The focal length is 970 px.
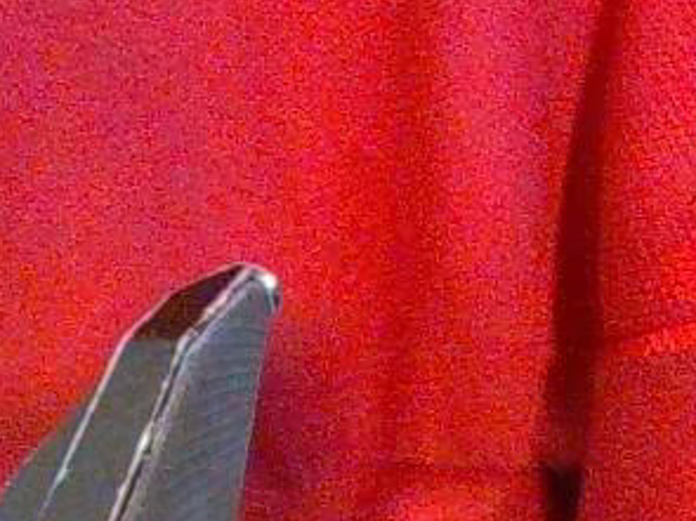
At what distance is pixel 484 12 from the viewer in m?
0.103

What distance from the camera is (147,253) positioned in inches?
4.94

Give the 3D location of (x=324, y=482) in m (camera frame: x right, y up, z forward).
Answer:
(-0.003, -0.033, 0.149)

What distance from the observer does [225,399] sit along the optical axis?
9.6 cm

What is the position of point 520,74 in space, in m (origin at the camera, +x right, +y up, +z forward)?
(0.020, 0.021, 0.106)

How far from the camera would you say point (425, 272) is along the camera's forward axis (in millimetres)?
118

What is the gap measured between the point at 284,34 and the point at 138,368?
5.0 centimetres

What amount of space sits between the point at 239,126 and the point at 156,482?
0.182ft

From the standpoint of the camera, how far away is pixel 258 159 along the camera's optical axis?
0.403 ft

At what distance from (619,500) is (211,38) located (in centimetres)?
7.5

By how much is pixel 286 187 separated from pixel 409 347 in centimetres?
2.6

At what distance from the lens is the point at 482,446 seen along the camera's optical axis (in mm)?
128

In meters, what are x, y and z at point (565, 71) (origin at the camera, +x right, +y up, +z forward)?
(0.025, 0.022, 0.107)

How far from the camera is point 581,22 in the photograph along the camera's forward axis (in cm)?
10.5

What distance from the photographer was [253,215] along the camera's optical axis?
0.122 metres

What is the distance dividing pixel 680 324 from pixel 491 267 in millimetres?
24

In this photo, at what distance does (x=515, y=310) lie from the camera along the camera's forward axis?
0.117 meters
